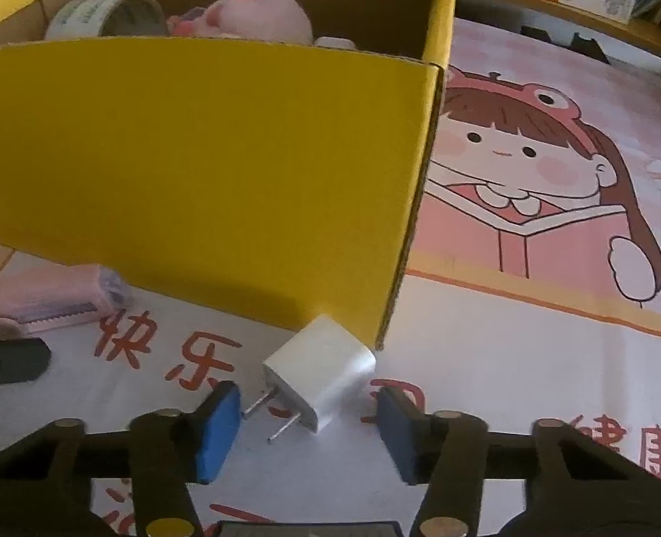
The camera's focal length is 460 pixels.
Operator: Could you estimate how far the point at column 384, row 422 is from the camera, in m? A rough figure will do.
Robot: About 0.13 m.
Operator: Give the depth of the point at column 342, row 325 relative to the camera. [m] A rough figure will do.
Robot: About 0.17 m.
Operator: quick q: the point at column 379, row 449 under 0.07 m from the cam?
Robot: No.
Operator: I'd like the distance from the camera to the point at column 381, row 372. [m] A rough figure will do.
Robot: About 0.17 m.
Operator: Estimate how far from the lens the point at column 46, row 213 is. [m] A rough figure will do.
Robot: About 0.16 m.
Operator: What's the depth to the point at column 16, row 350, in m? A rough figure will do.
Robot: About 0.14 m.
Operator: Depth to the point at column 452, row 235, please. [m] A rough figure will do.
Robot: About 0.22 m.
